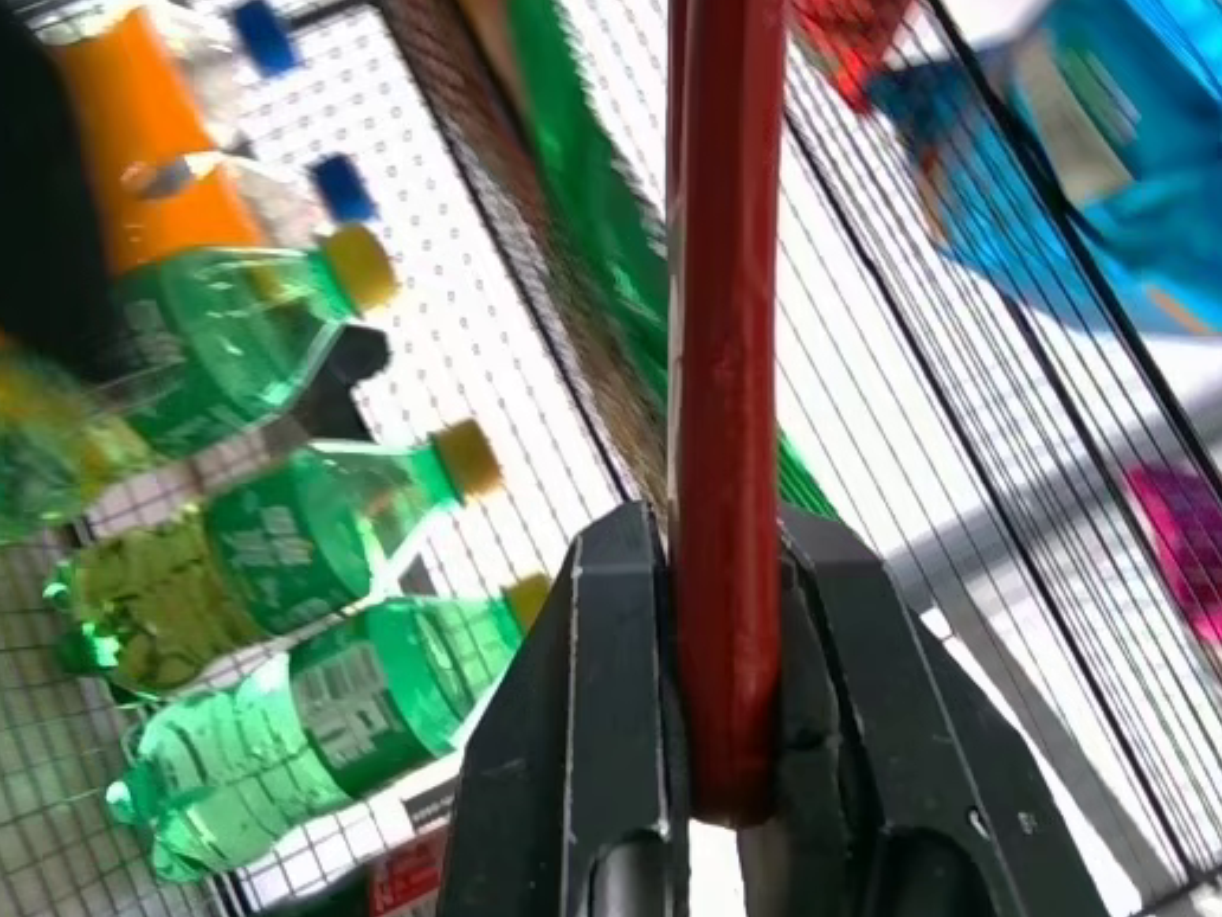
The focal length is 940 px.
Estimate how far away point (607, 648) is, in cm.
7.1
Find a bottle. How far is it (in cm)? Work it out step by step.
Location: (240, 764)
Edges: (303, 642), (374, 790)
Span in the image = sqrt((374 - 303)**2 + (790 - 642)**2) = 164 px
Real span ~ 5.4 cm
Distance = focal length * real span / span in the image = 940 * 5.4 / 164 = 31.0 cm
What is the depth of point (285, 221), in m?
0.341
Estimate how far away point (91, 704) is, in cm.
31.5
